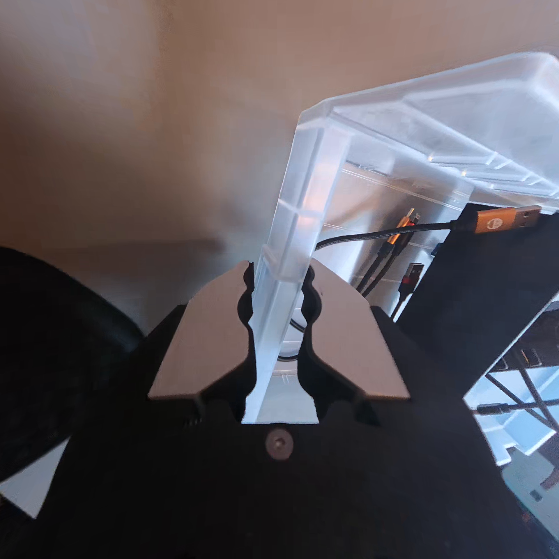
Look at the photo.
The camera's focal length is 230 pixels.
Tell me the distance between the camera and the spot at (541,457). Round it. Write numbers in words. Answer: Three hundred seventy-five centimetres
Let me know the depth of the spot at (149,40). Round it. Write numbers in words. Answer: Ten centimetres
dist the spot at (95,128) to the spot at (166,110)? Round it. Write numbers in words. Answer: Three centimetres
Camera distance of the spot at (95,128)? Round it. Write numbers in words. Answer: Eleven centimetres
